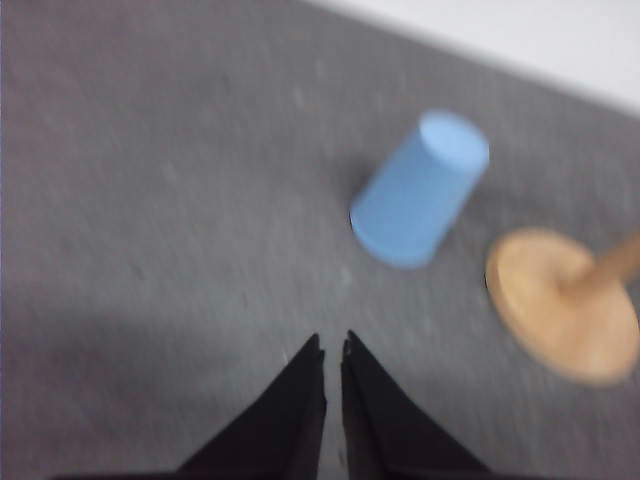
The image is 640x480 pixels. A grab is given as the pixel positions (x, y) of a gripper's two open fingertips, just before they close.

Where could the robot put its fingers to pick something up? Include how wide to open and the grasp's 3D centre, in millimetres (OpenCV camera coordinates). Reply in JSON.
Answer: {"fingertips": [[385, 145], [477, 203]], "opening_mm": 84, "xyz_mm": [76, -51, 355]}

